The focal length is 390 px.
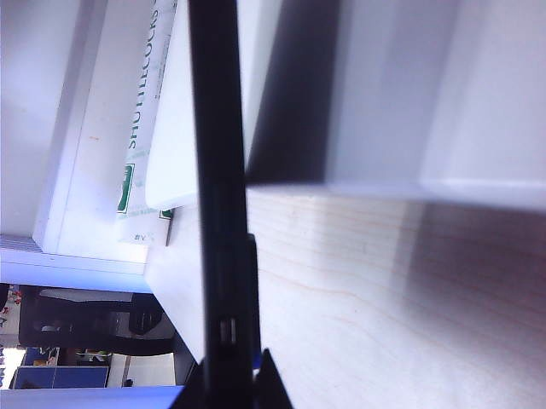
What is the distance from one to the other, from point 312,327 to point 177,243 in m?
0.322

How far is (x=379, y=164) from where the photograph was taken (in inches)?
3.48

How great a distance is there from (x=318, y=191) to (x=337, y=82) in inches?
1.17

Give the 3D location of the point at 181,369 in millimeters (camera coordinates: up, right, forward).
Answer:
(-555, -322, 1301)

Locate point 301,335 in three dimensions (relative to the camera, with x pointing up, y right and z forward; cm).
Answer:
(-7.3, 1.3, 21.3)

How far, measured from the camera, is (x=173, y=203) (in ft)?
0.997

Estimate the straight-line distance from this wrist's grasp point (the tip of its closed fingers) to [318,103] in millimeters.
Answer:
70

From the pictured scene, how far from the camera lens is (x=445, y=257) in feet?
0.458

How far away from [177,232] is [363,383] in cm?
37.6

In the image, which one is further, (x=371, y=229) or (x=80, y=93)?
(x=80, y=93)

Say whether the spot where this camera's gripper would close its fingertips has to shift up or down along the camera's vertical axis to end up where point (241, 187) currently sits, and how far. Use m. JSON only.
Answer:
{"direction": "up", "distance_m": 0.041}

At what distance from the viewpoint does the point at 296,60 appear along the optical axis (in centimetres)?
12.6

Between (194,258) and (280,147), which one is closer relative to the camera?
(280,147)

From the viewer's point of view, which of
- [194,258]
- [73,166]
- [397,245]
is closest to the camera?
[397,245]

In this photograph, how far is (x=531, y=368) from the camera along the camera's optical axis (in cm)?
10.8

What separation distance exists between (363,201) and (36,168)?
0.553m

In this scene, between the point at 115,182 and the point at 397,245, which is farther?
the point at 115,182

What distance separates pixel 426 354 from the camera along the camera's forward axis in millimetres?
140

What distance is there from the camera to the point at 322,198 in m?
0.218

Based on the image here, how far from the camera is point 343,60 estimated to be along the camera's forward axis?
0.338 ft

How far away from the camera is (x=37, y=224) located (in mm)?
572

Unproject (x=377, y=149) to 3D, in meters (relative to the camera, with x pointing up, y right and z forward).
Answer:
(0.012, 0.023, 0.089)

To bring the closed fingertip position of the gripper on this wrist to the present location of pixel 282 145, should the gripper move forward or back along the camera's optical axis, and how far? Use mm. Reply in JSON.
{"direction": "forward", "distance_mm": 29}

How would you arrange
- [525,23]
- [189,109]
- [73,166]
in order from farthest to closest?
[73,166], [189,109], [525,23]

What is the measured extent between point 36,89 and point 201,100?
1.988 ft

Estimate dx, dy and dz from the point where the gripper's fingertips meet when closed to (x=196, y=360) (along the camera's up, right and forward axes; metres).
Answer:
(-0.106, -0.065, 0.259)

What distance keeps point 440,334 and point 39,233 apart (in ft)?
1.942
